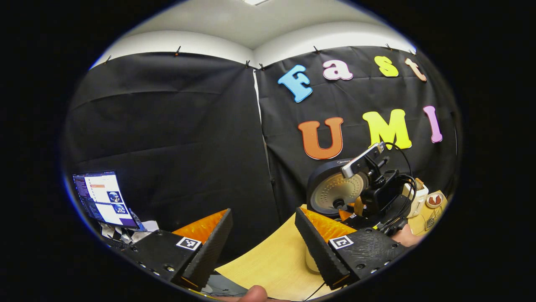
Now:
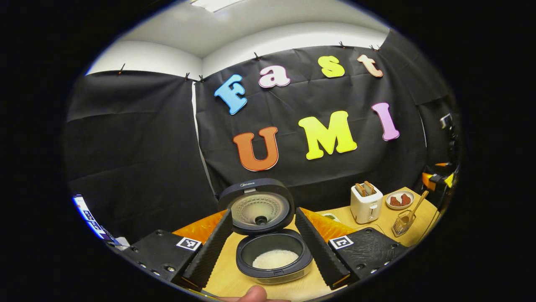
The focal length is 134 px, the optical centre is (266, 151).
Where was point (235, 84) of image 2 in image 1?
[299, 74]
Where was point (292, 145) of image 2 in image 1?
[355, 137]
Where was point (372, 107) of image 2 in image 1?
[424, 109]
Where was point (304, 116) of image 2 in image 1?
[367, 110]
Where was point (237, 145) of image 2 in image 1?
[302, 132]
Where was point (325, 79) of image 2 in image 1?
[383, 78]
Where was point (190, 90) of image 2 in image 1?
[252, 77]
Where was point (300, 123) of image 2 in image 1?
[364, 116]
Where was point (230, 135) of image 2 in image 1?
[295, 122]
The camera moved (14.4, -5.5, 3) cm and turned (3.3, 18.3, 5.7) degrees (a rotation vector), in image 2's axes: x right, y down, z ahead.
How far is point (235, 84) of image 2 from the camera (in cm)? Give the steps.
Same point in image 1: (299, 74)
Lens distortion: too large to triangulate
Depth: about 91.6 cm
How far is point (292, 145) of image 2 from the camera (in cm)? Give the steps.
Same point in image 1: (355, 137)
Lens distortion: too large to triangulate
Depth: about 81.1 cm
